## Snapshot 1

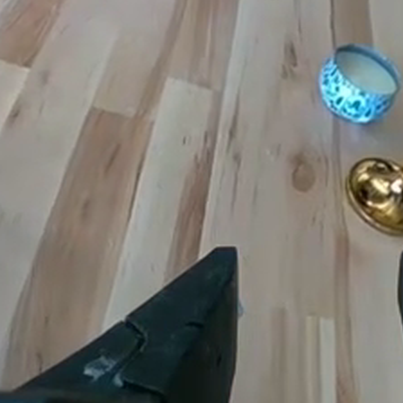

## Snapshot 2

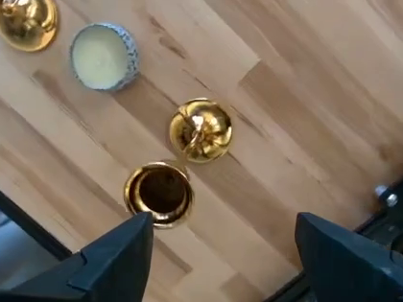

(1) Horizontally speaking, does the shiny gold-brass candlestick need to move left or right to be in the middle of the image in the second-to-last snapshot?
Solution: Left.
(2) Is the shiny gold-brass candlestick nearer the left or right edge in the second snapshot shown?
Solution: Left.
